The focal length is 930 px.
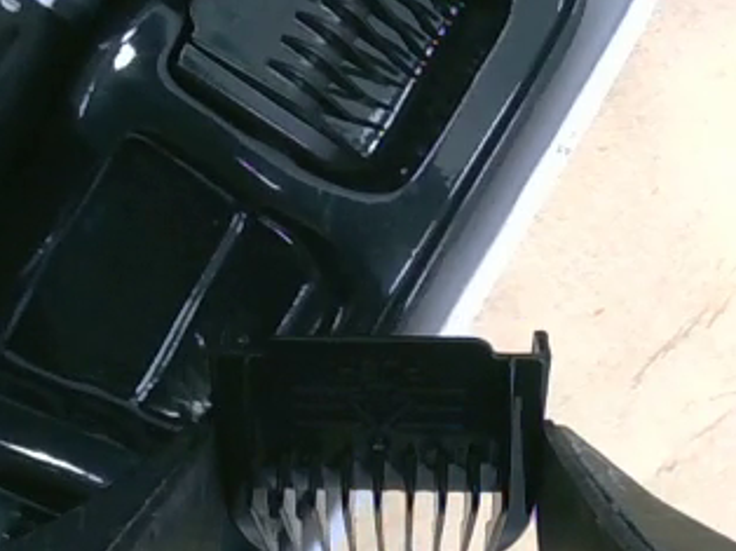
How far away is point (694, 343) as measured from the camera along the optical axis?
297 millimetres

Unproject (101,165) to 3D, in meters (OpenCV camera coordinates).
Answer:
(-0.044, -0.018, 0.154)

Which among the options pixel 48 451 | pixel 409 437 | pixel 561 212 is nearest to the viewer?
pixel 409 437

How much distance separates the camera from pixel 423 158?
0.572 ft

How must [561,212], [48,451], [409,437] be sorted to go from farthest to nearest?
[561,212]
[48,451]
[409,437]

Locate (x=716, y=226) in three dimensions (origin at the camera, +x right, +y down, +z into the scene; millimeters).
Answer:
(108, -15, 285)

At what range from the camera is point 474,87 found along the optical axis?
174 millimetres

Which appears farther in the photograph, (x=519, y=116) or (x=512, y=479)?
(x=519, y=116)

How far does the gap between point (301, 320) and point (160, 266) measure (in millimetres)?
29

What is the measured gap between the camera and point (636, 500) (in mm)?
104

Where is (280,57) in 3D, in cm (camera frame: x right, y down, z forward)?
(-1.5, -3.8, 16.3)

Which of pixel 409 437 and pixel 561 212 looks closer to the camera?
pixel 409 437

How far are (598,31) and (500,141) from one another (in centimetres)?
2.8

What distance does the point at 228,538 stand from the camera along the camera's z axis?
0.175 m

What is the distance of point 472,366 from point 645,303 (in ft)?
0.549

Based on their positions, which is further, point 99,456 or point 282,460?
point 99,456

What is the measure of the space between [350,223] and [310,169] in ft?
0.041

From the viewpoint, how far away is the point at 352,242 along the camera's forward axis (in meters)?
0.174

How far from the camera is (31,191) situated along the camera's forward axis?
15.3cm

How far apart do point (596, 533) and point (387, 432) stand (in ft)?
0.136

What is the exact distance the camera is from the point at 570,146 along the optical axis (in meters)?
0.178

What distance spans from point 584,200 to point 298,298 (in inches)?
4.60

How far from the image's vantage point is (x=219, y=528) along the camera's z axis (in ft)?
0.429
